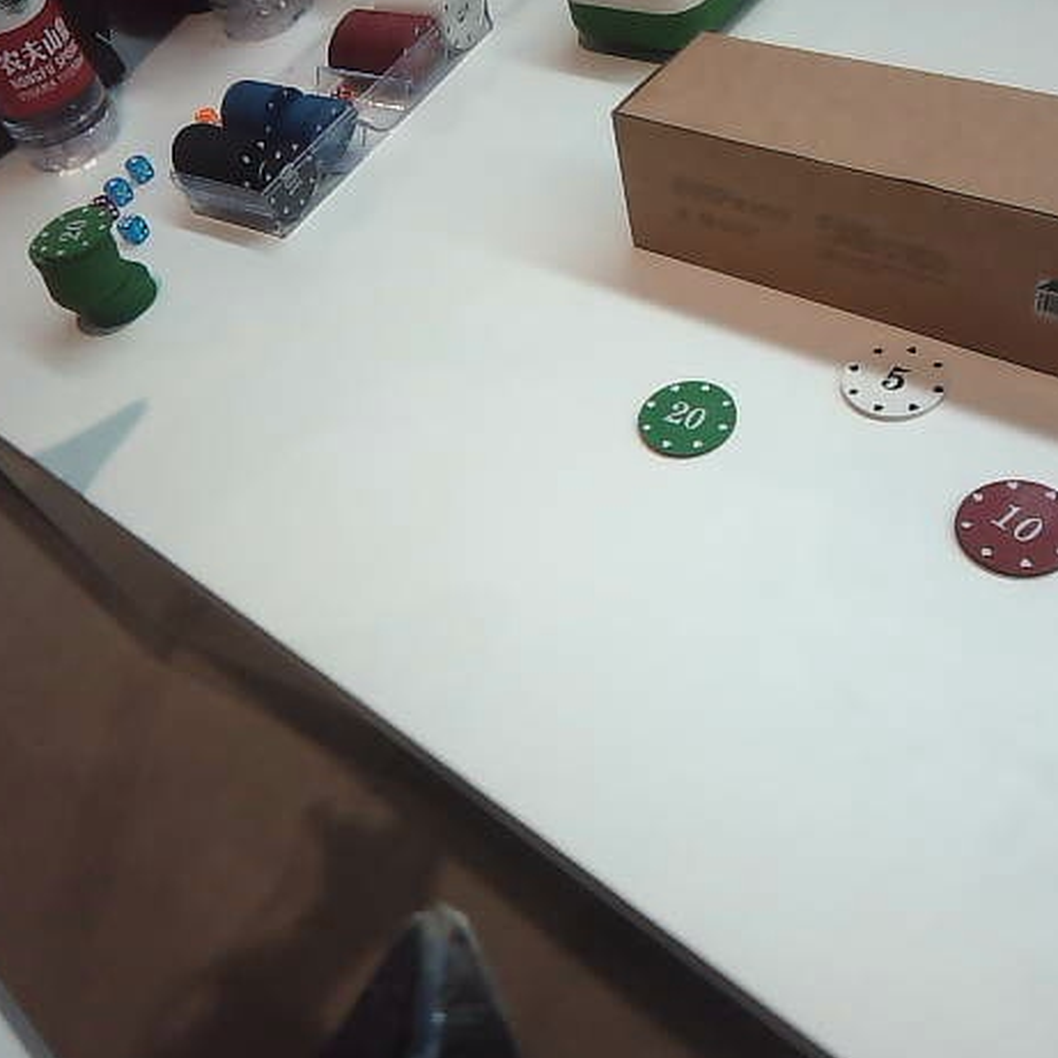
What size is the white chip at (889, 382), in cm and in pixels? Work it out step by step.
True span ≈ 3.8 cm
Edges: (841, 382), (946, 382)
Span in the image = 946 - 841 = 105 px
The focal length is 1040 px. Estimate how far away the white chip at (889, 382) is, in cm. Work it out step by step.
Distance from the camera = focal length * true span / span in the image = 1040 * 3.8 / 105 = 37.6 cm
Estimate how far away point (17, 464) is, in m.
0.51
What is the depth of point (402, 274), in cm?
51.2
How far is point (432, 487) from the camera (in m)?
0.42
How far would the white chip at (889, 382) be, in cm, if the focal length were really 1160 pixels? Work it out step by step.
Distance from the camera = focal length * true span / span in the image = 1160 * 3.8 / 105 = 42.0 cm
